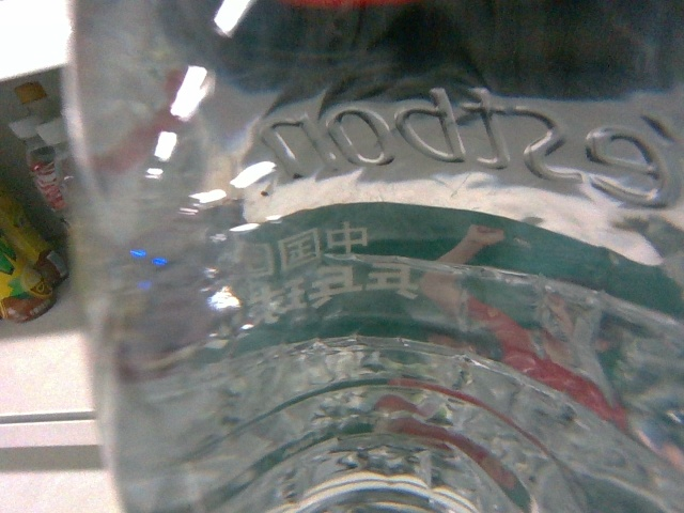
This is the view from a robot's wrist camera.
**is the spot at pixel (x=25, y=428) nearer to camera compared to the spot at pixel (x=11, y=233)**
yep

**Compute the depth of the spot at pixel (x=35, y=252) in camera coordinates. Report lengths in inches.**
about 21.9 in

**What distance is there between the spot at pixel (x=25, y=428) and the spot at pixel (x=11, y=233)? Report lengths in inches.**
about 9.8 in

